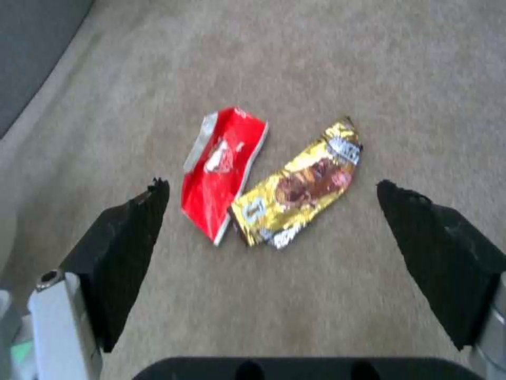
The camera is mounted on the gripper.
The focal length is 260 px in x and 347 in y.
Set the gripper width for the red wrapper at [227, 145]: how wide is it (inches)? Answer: 3.4 inches
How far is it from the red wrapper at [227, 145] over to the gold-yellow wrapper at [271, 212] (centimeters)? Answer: 10.3 centimeters
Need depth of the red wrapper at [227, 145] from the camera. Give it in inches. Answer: 14.9 inches
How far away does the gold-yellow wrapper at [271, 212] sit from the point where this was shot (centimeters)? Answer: 33.8 centimeters
